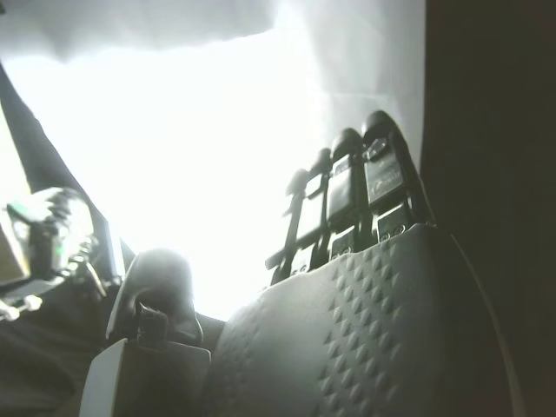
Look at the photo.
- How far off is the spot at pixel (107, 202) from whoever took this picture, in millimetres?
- The depth is 641 mm.
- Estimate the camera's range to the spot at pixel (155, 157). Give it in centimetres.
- Close to 49.5 cm.
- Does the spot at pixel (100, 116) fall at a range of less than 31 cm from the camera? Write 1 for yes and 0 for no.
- 0
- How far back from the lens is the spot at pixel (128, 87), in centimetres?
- Approximately 41.5 cm.
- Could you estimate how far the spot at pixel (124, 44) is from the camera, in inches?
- 14.7 in from the camera.
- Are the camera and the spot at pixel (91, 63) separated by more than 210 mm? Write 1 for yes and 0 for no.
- 1
